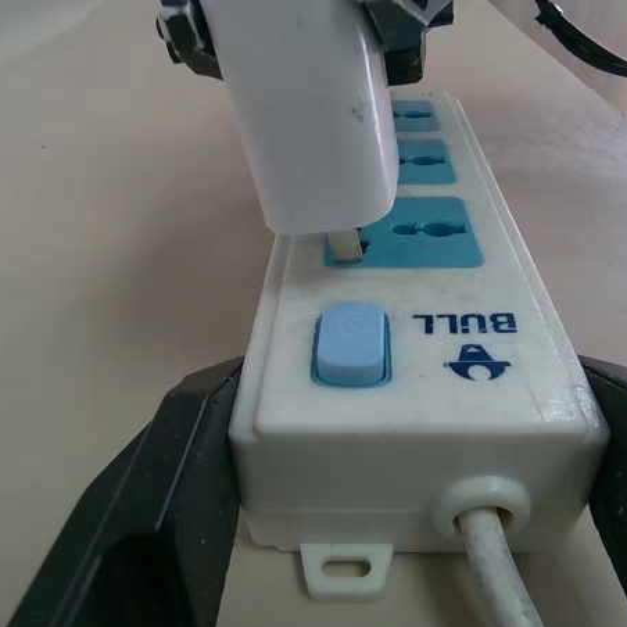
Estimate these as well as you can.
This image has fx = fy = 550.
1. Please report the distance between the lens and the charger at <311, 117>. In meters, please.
0.086 meters.
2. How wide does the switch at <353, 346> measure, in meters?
0.012 meters.
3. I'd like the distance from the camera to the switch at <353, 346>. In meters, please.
0.091 meters.
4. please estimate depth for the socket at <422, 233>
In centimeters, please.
12.7 centimeters.
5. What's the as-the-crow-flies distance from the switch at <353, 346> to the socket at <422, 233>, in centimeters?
4.7 centimeters.
